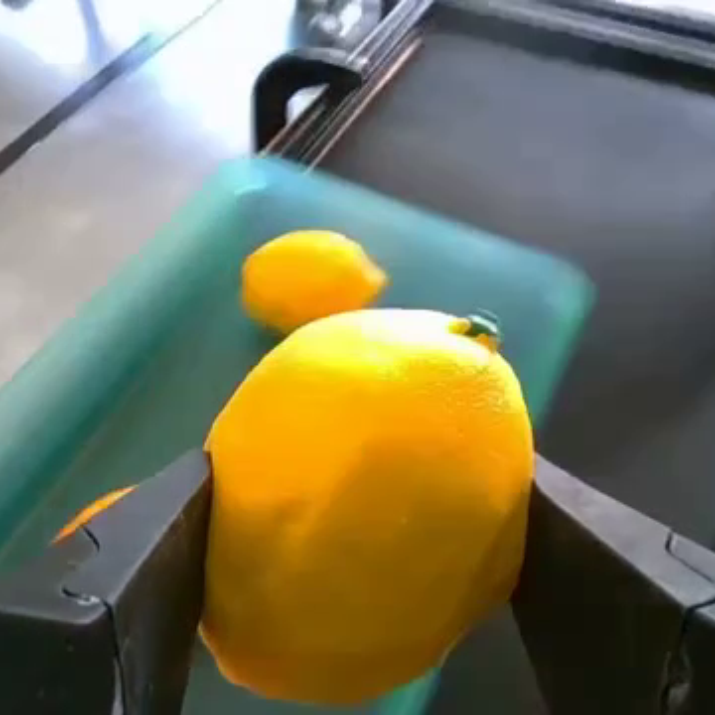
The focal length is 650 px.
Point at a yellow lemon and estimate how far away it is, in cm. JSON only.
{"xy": [310, 281], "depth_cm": 30.3}
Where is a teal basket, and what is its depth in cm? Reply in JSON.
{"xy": [2, 477], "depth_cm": 26.8}
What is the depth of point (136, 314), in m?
0.308
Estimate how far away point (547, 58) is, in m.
0.495
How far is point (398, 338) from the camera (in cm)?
9.2
